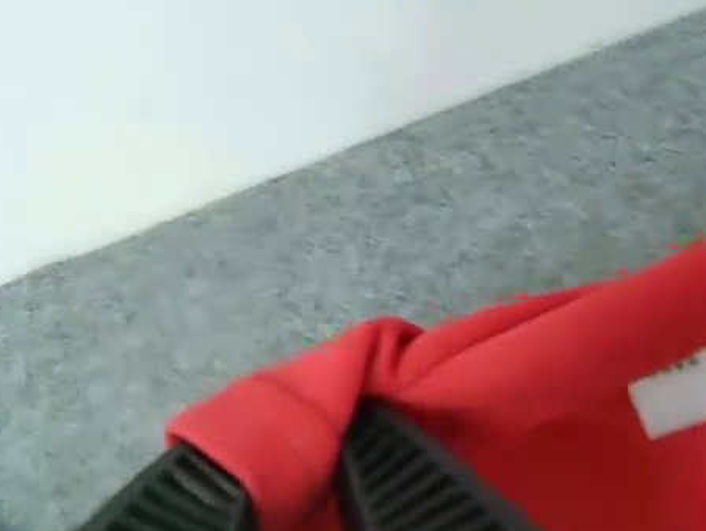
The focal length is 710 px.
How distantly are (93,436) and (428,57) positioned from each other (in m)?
0.251

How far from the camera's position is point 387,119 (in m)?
0.394

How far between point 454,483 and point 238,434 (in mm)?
33

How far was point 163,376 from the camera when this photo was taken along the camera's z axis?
329mm

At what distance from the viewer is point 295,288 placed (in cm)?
34.2

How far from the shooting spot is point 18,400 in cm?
33.9

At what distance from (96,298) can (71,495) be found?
10.3 cm

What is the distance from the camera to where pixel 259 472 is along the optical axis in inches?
4.15

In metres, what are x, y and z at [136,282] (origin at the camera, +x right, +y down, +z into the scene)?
(-0.112, 0.009, 0.365)

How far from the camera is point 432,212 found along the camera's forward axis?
0.354 m

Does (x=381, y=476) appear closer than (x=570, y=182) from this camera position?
Yes

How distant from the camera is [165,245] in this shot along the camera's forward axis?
37.8 cm

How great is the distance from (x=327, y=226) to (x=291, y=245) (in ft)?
0.067

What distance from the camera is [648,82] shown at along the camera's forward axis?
0.369 metres

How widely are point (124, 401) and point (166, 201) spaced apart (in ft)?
0.402

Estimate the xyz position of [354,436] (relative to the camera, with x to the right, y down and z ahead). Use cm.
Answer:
(0.0, 2.8, 11.7)

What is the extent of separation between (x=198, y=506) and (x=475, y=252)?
257 millimetres

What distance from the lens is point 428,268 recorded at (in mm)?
339

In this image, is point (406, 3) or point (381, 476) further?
point (406, 3)

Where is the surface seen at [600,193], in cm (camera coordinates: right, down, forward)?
(11.8, -3.4, 34.3)

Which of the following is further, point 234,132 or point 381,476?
point 234,132
